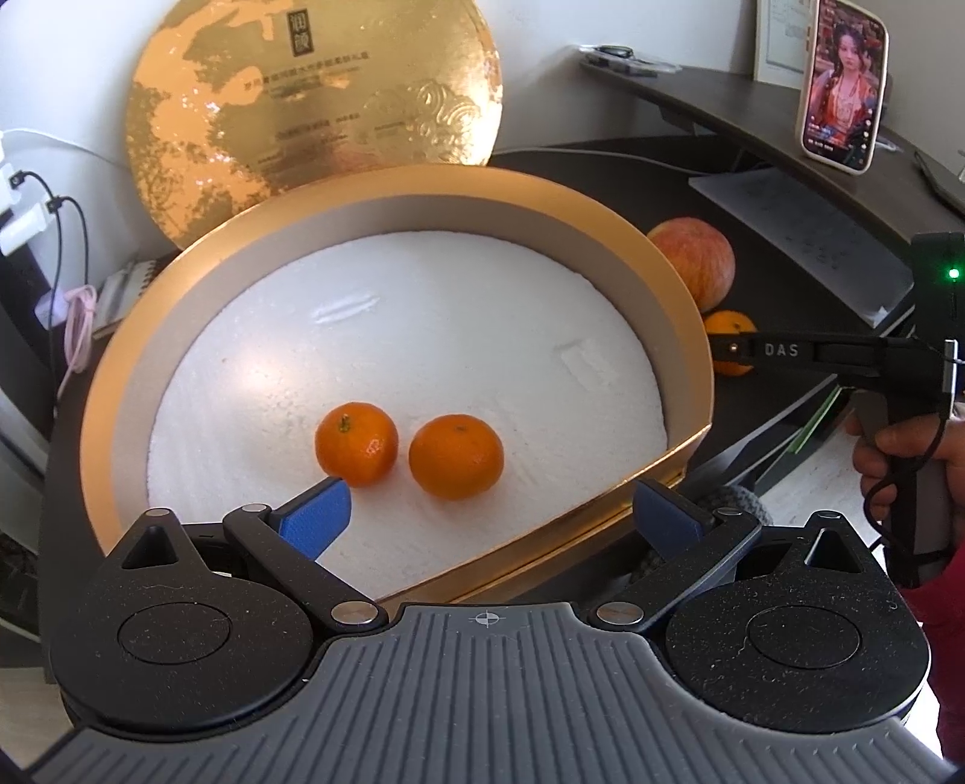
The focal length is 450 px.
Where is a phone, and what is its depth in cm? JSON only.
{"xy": [832, 137], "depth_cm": 26.5}
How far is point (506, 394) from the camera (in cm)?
27.5
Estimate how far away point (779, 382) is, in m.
0.30
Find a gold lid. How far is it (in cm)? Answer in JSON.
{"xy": [253, 99], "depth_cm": 29.6}
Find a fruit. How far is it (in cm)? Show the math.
Pixel: (457, 453)
Endpoints: (411, 471), (501, 441)
Size in the image = sqrt((501 - 411)**2 + (471 - 441)**2) = 95 px
Actual size ~ 4.6 cm
Distance from the camera = focal length * actual size / size in the image = 450 * 4.6 / 95 = 21.8 cm
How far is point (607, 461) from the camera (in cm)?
24.5
